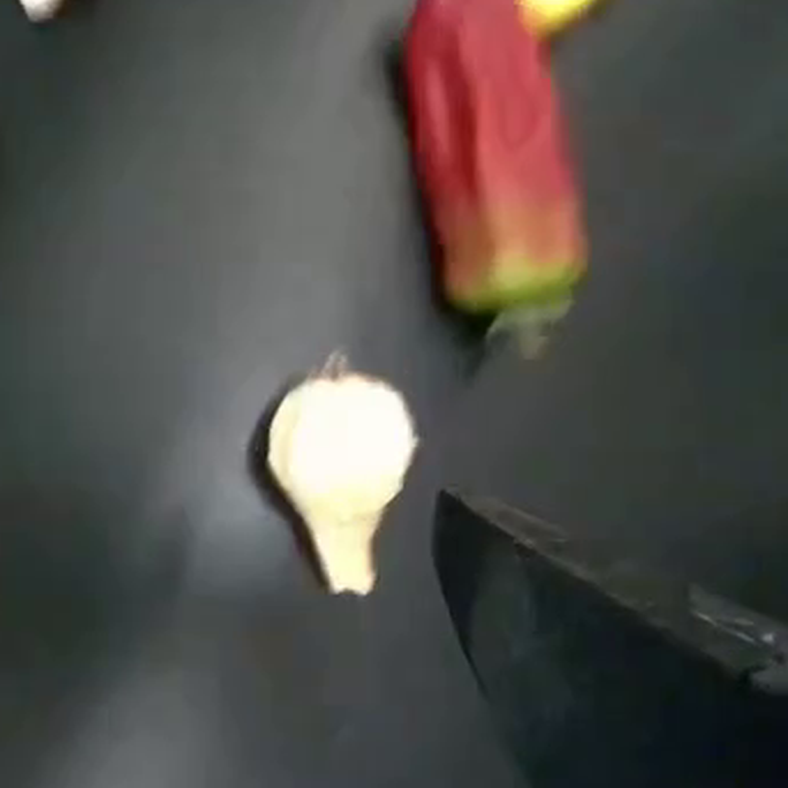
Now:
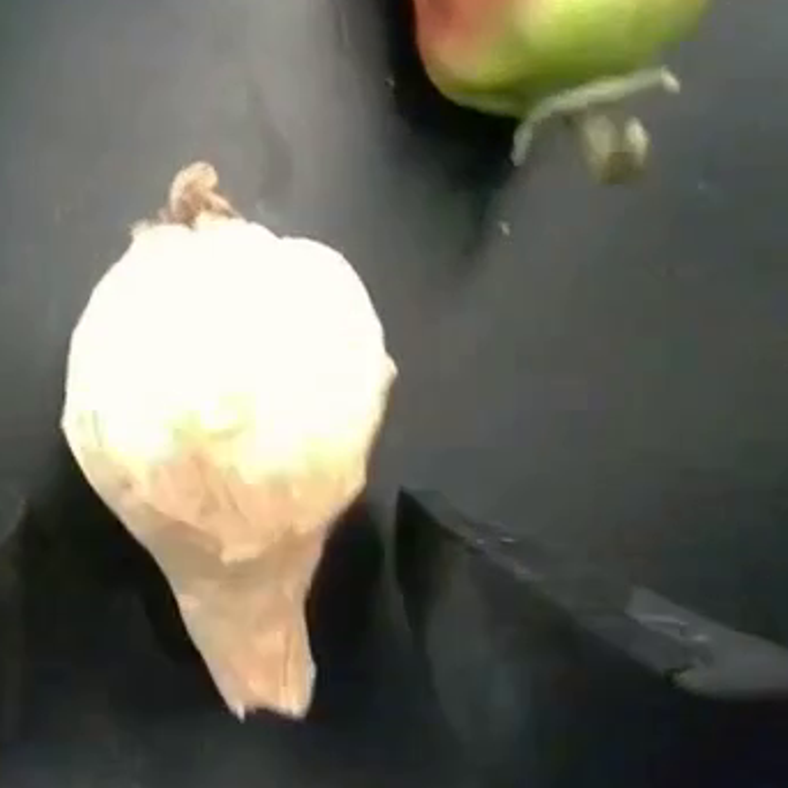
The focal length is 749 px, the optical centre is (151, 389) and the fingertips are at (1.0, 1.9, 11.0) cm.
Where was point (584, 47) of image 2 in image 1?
[519, 295]
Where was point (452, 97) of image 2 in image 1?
[457, 306]
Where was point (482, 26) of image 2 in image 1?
[472, 275]
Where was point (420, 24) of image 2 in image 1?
[446, 260]
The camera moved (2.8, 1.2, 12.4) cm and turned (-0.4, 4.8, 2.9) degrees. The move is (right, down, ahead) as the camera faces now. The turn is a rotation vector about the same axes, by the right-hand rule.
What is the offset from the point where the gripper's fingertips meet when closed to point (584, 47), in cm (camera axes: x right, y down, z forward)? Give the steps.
In image 1: (519, 295)
Lens distortion: small
Without the rotation = (519, 295) rotated by (0.4, -4.8, -2.9) degrees = (439, 277)
Disparity in y = 277 - 47 = 230 px
Pixels from centre = 277 - 389 = -112 px
Depth = (focal length × move down - pixels from centre × move ahead) / disparity = (749 × 1.2 - (-112) × 12.4) / 230 = (898.8 - (-1388.8)) / 230 = 2287.6 / 230 = 9.9 cm
Right of the camera = (x - centre x) × depth / focal length = (584 - 151) × 9.9 / 749 = 5.7 cm
Down from the camera = (y - centre y) × depth / focal length = (47 - 389) × 9.9 / 749 = -4.5 cm
Offset = (right, down, depth) - fingertips = (5.7, -4.5, 9.9) - (1.0, 1.9, 11.0) = (4.7, -6.4, -1.1) cm
Between the fingers? no
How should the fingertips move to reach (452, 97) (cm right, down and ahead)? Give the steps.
In image 1: (457, 306)
Lens distortion: small
Without the rotation = (457, 306) rotated by (0.4, -4.8, -2.9) degrees = (382, 290)
Disparity in y = 290 - 97 = 193 px
Pixels from centre = 290 - 389 = -99 px
Depth = (focal length × move down - pixels from centre × move ahead) / disparity = (749 × 1.2 - (-99) × 12.4) / 193 = (898.8 - (-1227.6)) / 193 = 2126.4 / 193 = 11.0 cm
Right of the camera = (x - centre x) × depth / focal length = (452 - 151) × 11.0 / 749 = 4.4 cm
Down from the camera = (y - centre y) × depth / focal length = (97 - 389) × 11.0 / 749 = -4.3 cm
Offset = (right, down, depth) - fingertips = (4.4, -4.3, 11.0) - (1.0, 1.9, 11.0) = (3.4, -6.2, 0.0) cm
Between the fingers? no
